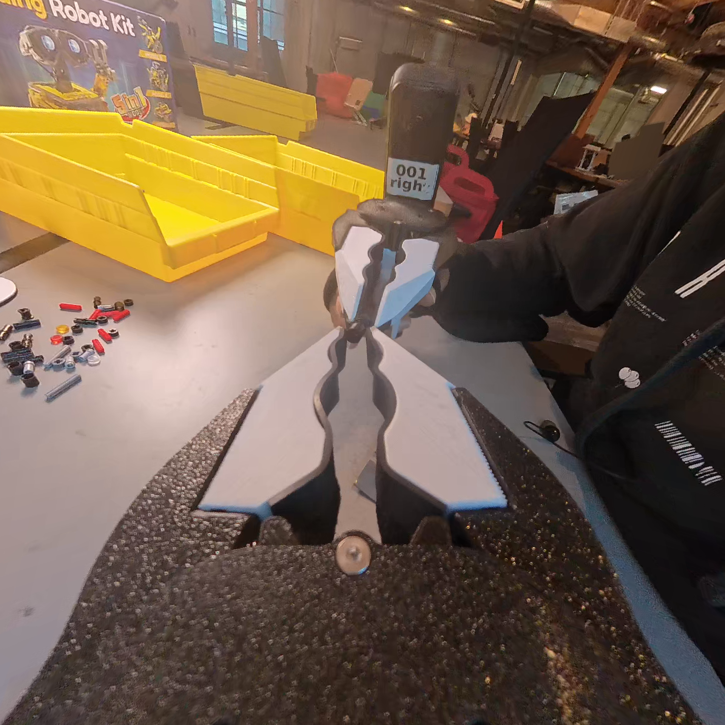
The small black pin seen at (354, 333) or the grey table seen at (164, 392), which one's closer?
The small black pin
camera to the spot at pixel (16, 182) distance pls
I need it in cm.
About 33.3 cm
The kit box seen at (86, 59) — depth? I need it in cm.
About 42.7 cm
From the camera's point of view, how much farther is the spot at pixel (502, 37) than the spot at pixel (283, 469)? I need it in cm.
About 442.3 cm
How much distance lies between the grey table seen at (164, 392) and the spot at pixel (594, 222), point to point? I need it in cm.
About 44.9 cm
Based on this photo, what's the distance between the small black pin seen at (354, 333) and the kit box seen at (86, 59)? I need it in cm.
About 62.5 cm
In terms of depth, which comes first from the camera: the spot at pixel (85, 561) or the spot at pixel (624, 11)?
The spot at pixel (85, 561)
